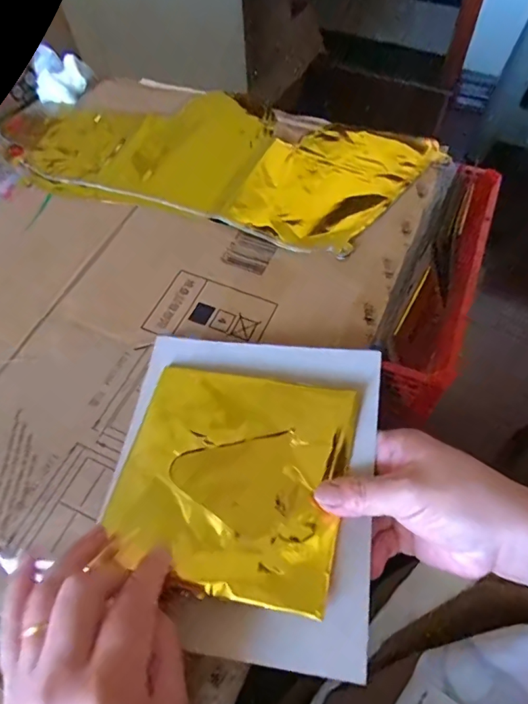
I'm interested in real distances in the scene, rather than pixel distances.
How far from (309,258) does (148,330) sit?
0.486 feet

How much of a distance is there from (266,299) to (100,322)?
0.133m

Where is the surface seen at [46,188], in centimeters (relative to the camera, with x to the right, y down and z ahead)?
(-21.4, -16.1, 47.1)

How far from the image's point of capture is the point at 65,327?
0.376m

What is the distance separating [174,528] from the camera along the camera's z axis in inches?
10.81

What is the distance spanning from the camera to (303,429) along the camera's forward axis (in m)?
0.306

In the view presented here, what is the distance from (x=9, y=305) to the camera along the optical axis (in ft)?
1.283

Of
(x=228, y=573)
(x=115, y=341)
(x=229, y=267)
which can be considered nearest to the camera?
(x=228, y=573)

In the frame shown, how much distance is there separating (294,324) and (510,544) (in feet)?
0.668

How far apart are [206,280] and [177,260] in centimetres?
3.4

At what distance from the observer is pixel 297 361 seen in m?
0.328

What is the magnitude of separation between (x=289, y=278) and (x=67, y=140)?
0.303 m

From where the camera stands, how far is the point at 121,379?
35.1 cm

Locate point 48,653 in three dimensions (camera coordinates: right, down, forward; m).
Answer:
(-0.091, 0.127, 0.201)

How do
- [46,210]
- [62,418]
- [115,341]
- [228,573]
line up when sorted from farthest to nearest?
[46,210]
[115,341]
[62,418]
[228,573]

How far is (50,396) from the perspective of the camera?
1.123 ft

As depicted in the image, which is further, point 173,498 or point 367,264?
point 367,264

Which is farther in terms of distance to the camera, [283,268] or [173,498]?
[283,268]

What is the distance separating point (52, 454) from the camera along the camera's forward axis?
0.319 meters

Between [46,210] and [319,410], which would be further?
[46,210]

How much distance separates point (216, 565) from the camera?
26.1 cm

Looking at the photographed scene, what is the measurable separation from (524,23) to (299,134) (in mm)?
1464

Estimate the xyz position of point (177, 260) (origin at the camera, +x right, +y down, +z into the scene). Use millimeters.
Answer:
(-74, -79, 412)
